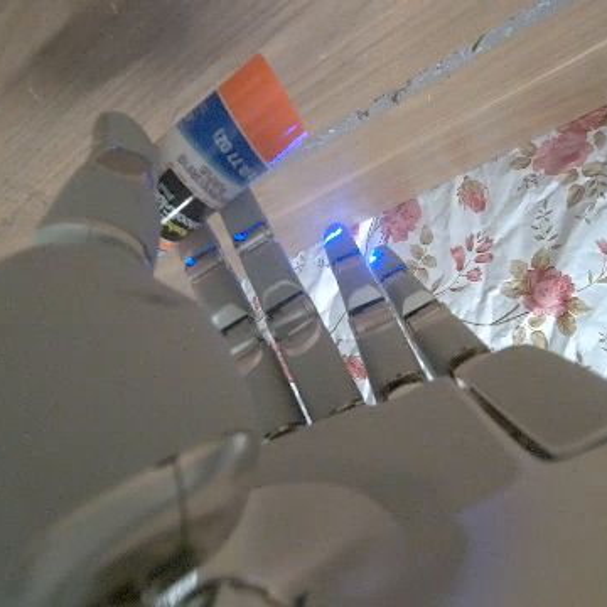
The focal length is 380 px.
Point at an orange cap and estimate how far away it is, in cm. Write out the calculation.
Position in the image: (253, 93)
Endpoints: (240, 125), (285, 95)
Span in pixels = sqrt((285 - 240)^2 + (125 - 95)^2) = 54 px
Physical span ≈ 1.6 cm
Distance = focal length * physical span / span in pixels = 380 * 1.6 / 54 = 11.3 cm
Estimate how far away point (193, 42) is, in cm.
17.2
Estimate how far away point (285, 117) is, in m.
0.12
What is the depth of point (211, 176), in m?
0.12
